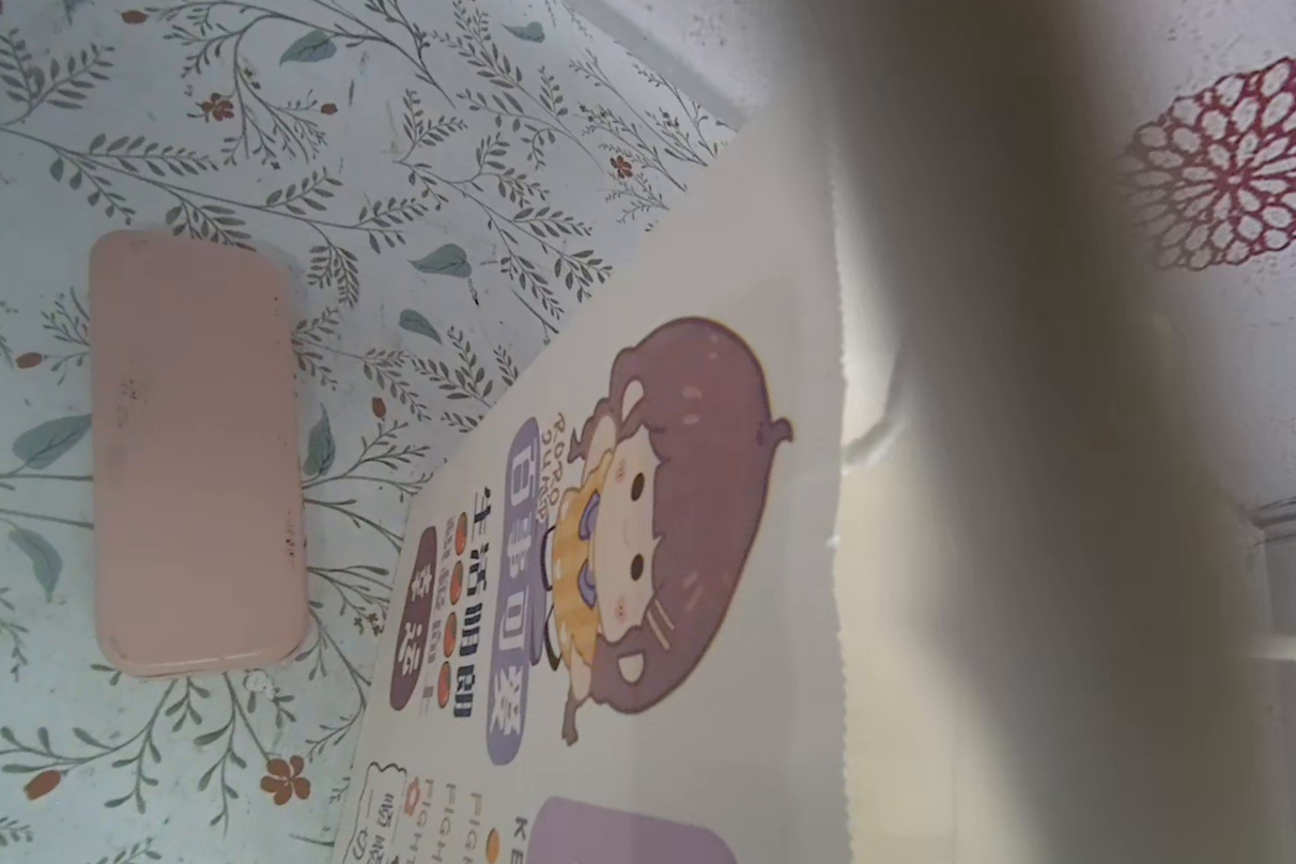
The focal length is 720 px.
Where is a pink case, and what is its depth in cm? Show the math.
Position in the image: (196, 431)
Opposite edges: (194, 240), (202, 669)
Size in pixels = √((202 − 194)² + (669 − 240)²) = 429 px
Real size ≈ 16.2 cm
Depth = focal length × real size / size in pixels = 720 × 16.2 / 429 = 27.2 cm
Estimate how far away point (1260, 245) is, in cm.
55.5
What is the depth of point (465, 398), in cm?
37.0
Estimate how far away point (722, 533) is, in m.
0.10
